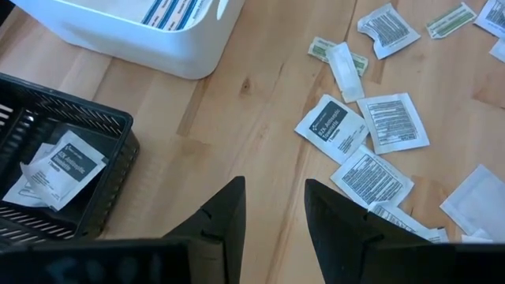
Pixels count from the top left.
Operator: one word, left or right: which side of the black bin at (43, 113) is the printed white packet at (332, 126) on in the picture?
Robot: right
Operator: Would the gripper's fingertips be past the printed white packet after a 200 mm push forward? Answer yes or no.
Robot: yes
